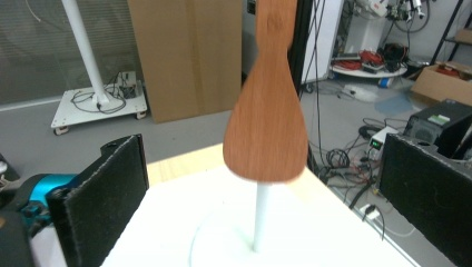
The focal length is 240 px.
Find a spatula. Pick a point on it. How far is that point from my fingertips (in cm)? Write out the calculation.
Where the fingertips would meet: pixel (254, 147), depth ≈ 11.2 cm
Spatula: pixel (266, 139), depth ≈ 21.9 cm
Forward = object depth − fingertip depth = 21.9 − 11.2 = 10.7 cm
Right of the fingertips ≈ 1.9 cm
Down from the fingertips ≈ -0.1 cm
Total distance = √(forward² + right² + down²) = √(10.7² + 1.9² + (-0.1)²) = 10.9 cm
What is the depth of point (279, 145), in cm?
21.9
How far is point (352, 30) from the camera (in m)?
2.638
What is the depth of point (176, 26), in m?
1.593
